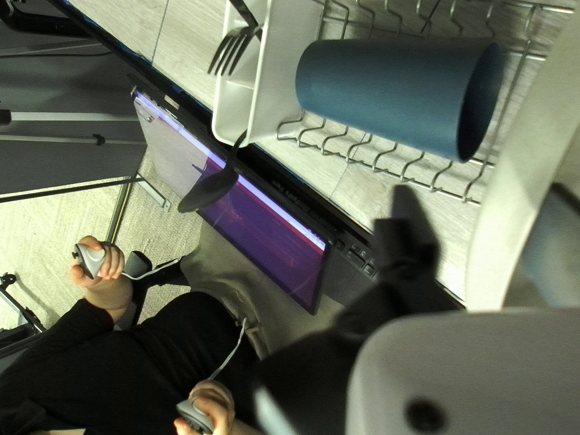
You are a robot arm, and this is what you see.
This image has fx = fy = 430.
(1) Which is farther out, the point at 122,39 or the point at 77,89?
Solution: the point at 77,89
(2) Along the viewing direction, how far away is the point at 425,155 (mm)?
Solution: about 407 mm
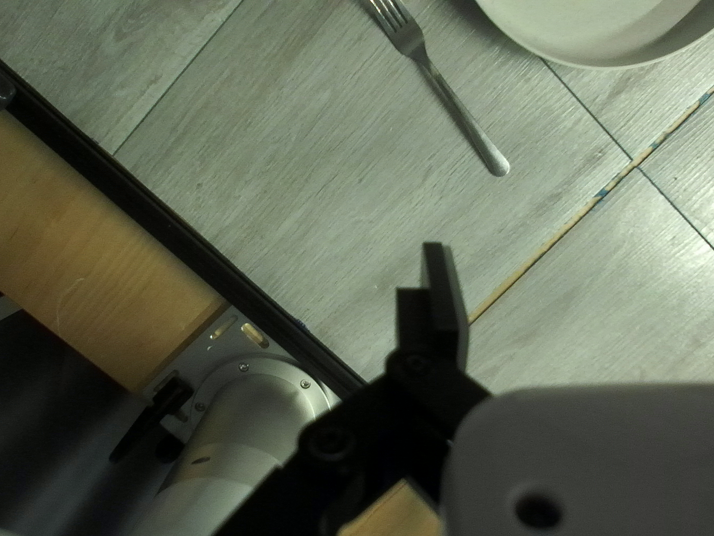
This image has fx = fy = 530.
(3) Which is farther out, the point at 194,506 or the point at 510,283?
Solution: the point at 510,283
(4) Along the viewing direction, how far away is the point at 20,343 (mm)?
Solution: about 726 mm
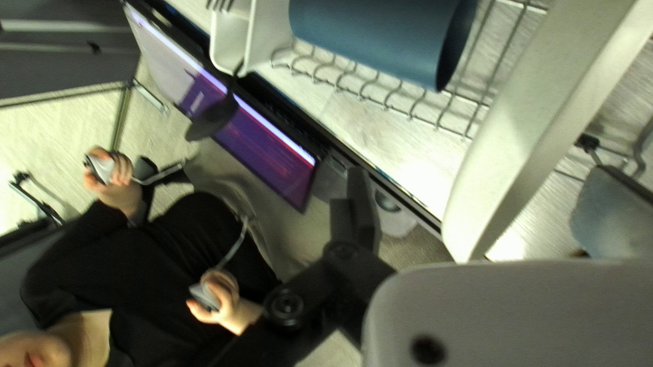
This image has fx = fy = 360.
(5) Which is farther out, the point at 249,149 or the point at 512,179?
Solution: the point at 249,149
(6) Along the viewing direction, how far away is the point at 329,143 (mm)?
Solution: about 466 mm
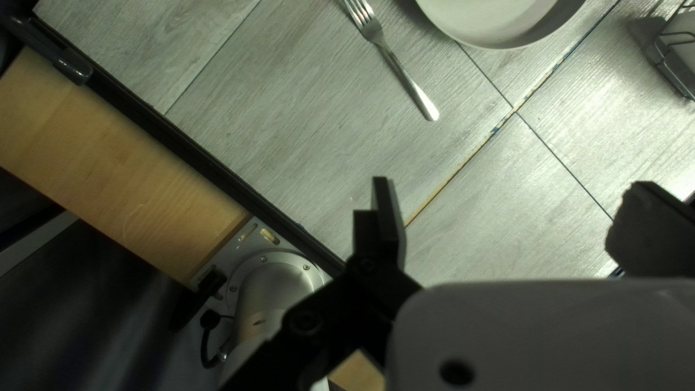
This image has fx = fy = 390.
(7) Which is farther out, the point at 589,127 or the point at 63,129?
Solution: the point at 589,127
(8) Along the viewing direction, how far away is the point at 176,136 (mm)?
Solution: about 434 mm
